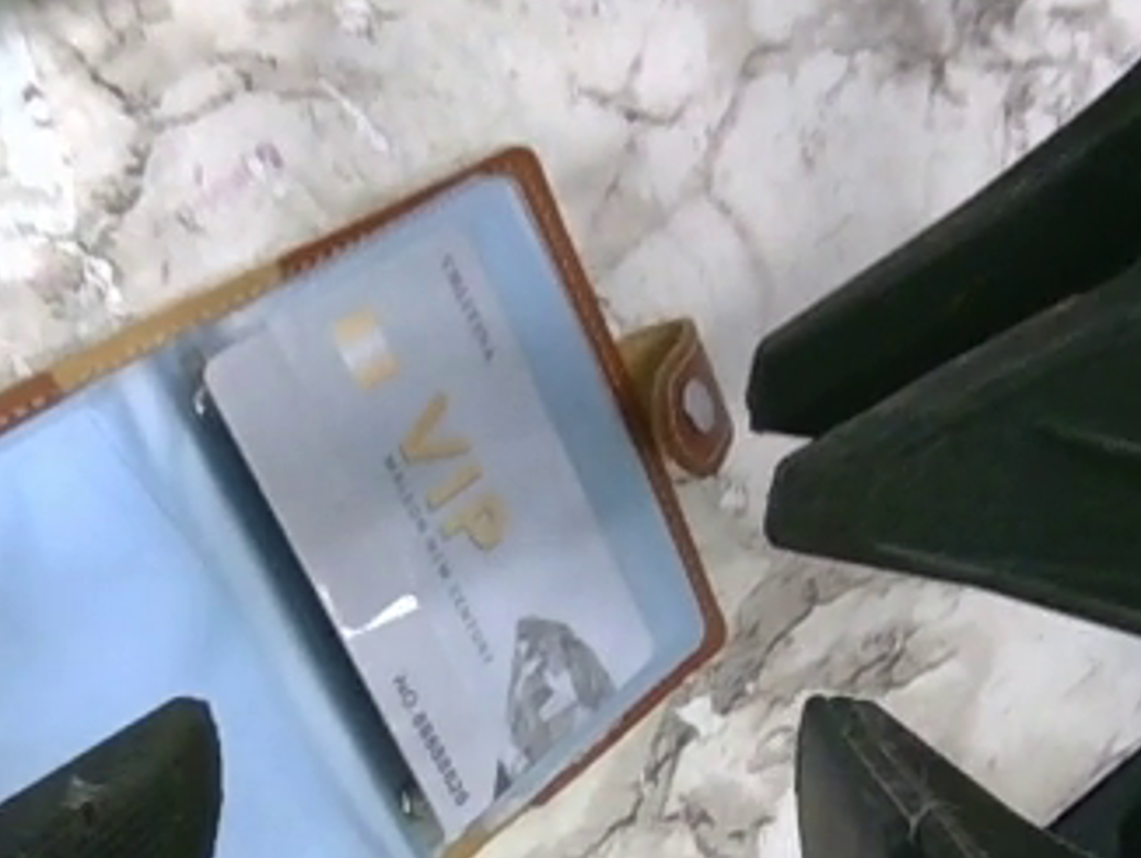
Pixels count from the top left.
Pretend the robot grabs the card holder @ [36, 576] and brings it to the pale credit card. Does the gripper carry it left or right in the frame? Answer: right
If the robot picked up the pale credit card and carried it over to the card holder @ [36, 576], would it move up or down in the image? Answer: down
